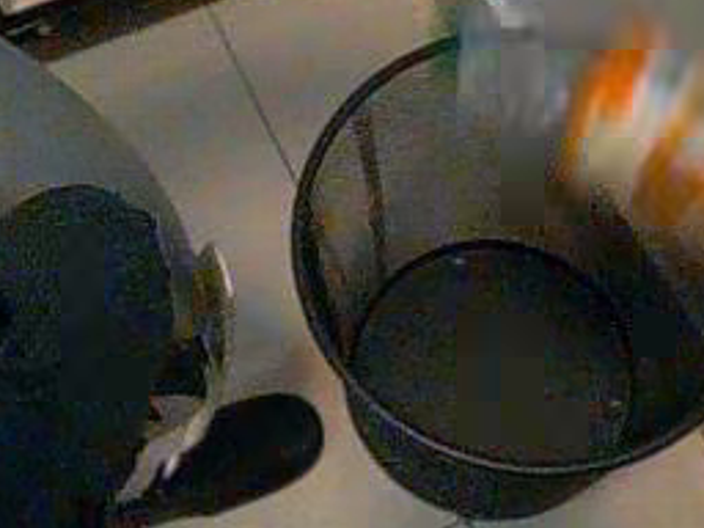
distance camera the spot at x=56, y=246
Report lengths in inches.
The range from the camera to the spot at x=56, y=246 is 3.5 in.

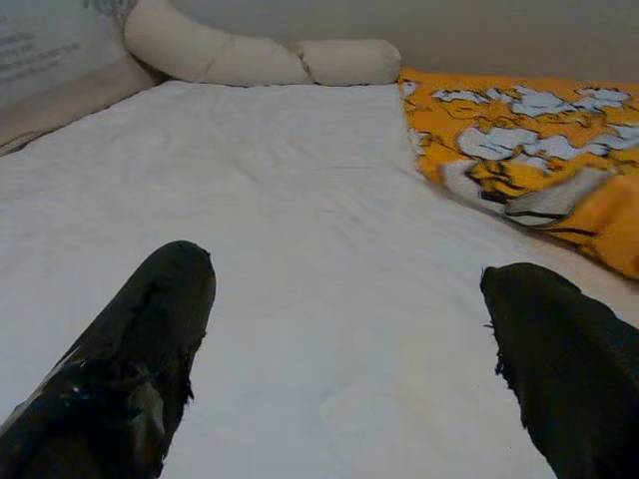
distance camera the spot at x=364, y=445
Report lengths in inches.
The range from the camera to the spot at x=364, y=445 is 11.2 in.

